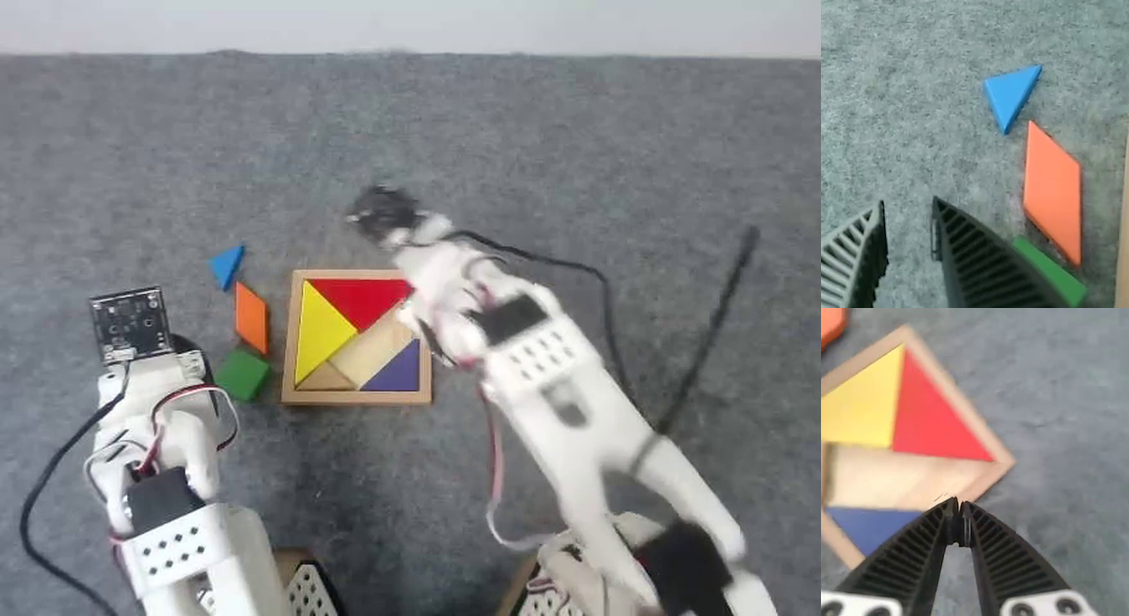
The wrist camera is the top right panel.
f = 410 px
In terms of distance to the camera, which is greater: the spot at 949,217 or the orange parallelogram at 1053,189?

the orange parallelogram at 1053,189

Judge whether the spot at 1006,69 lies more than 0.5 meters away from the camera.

no

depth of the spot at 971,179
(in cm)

21.2 centimeters

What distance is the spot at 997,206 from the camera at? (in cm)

20.5 centimeters

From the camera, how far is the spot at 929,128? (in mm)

226 millimeters

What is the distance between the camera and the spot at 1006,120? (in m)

0.219 meters

